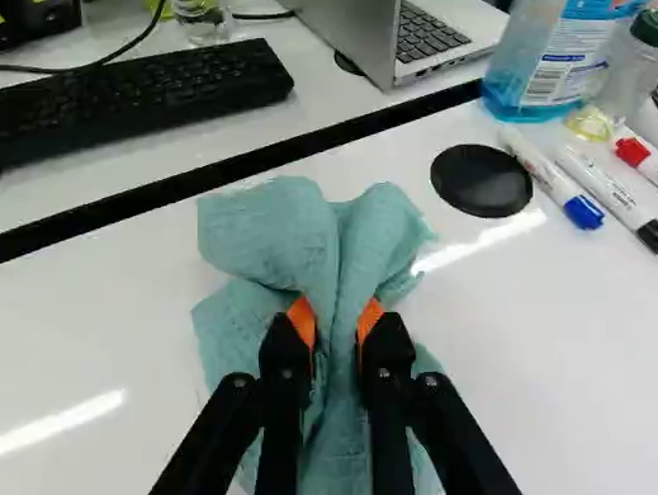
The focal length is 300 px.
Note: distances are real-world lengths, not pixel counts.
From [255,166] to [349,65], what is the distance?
0.583ft

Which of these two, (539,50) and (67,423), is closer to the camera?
(67,423)

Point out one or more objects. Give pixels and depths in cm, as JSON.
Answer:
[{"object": "keyboard", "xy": [109, 95], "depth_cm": 29.3}, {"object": "black-capped marker", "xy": [609, 193], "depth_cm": 24.5}, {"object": "spray bottle", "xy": [547, 57], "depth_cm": 25.5}, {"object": "round black disc", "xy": [482, 179], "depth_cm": 27.0}, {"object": "open laptop", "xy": [337, 0], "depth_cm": 32.2}, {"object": "green-lidded jar", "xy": [642, 71], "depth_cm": 24.5}]

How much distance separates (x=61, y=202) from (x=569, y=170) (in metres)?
0.447

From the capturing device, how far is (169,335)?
0.206 meters

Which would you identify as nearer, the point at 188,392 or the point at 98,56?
the point at 188,392

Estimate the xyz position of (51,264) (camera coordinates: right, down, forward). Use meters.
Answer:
(-0.216, 0.013, 0.237)

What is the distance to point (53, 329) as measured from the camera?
21.0cm

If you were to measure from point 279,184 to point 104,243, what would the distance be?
164 millimetres

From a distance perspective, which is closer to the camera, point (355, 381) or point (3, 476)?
point (355, 381)

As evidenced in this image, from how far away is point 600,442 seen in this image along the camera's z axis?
6.55 inches

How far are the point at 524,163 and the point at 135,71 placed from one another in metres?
0.396

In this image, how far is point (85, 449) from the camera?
17.2 centimetres

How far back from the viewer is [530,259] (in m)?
0.230

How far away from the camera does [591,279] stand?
8.63 inches

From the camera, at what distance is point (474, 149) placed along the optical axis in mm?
291

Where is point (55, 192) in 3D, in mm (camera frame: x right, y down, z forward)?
(-241, -48, 269)

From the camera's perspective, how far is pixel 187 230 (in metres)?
0.252
